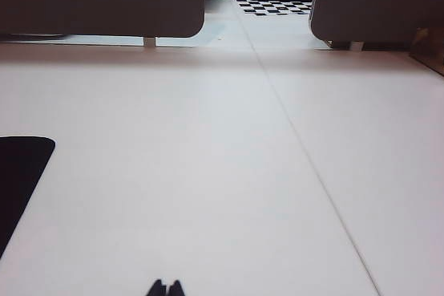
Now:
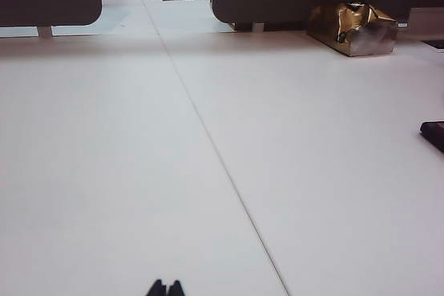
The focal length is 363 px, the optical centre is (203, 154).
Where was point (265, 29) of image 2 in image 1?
[364, 48]
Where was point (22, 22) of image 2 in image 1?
[130, 33]
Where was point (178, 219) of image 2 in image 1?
[279, 235]
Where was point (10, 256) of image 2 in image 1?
[126, 248]
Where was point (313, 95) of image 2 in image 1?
[419, 122]
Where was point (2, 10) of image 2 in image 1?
[116, 20]
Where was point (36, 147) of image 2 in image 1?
[145, 149]
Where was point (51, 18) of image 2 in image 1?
[157, 29]
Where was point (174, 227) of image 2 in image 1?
[275, 243]
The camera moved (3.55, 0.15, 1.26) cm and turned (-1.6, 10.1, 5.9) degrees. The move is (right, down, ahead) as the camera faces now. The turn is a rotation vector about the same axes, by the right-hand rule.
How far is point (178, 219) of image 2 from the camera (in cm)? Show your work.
Same point in image 1: (279, 235)
Lens distortion: small
With the camera's turn undone = (279, 235) rotated by (1.6, -10.1, -5.9) degrees = (221, 218)
Parallax in x = 221 - 178 = 43 px
Pixels from centre = 221 - 203 = 18 px
Depth = (focal length * move right - pixels from centre * move ahead) / parallax = (363 * 3.55 - 18 * 1.26) / 43 = (1288.65 - 22.68) / 43 = 1265.97 / 43 = 29.4 cm
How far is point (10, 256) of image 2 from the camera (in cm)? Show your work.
Same point in image 1: (126, 248)
Lens distortion: small
With the camera's turn undone = (126, 248) rotated by (1.6, -10.1, -5.9) degrees = (67, 253)
Parallax in x = 67 - 10 = 57 px
Pixels from centre = 67 - 203 = -136 px
Depth = (focal length * move right - pixels from centre * move ahead) / parallax = (363 * 3.55 - (-136) * 1.26) / 57 = (1288.65 - (-171.36)) / 57 = 1460.01 / 57 = 25.6 cm
